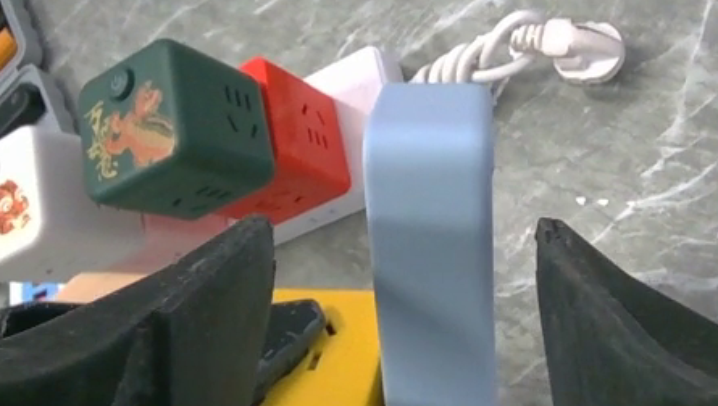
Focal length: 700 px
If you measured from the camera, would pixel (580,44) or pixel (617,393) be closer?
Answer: Pixel (617,393)
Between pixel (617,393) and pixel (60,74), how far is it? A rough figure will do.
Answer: 58 cm
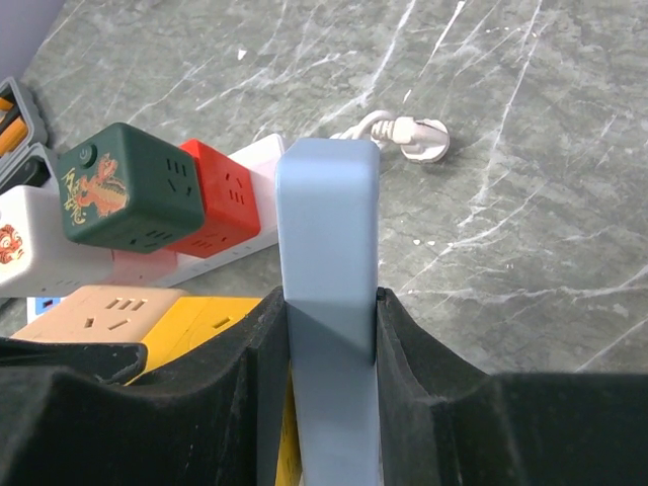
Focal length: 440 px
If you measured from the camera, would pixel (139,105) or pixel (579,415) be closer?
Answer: Pixel (579,415)
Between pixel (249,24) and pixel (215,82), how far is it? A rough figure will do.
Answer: 7 cm
